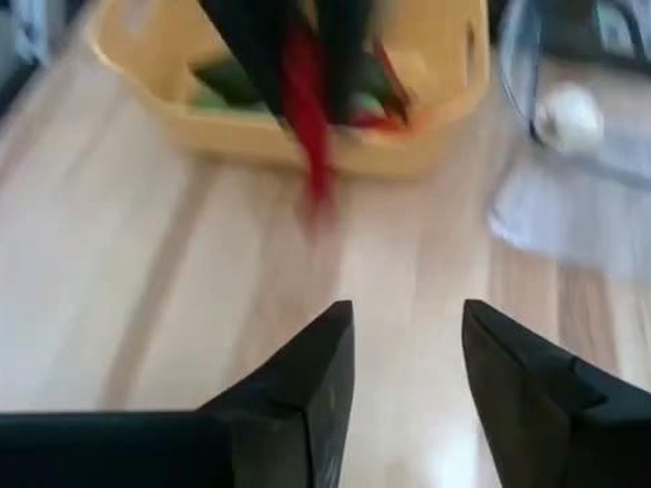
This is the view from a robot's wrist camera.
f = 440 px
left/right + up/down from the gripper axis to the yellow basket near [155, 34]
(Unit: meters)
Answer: Left: 0.144 m, up: 0.084 m.
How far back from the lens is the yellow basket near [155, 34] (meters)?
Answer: 0.275 m.
